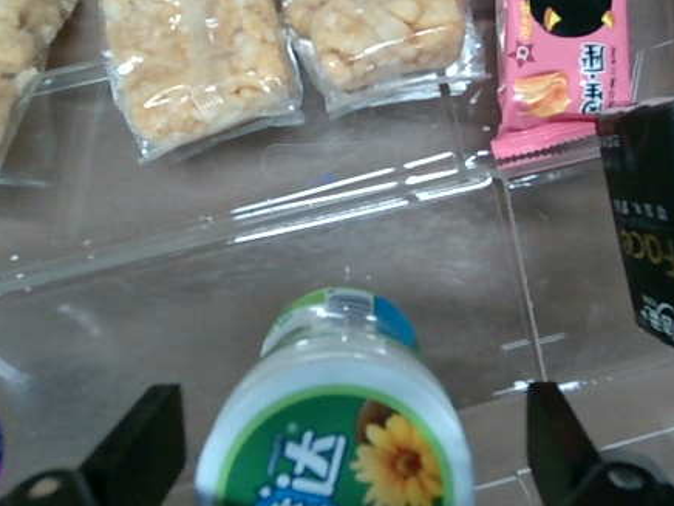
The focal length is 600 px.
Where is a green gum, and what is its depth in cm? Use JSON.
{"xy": [337, 447], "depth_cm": 11.4}
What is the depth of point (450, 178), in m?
0.281
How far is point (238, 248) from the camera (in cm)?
27.5
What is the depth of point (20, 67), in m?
0.237
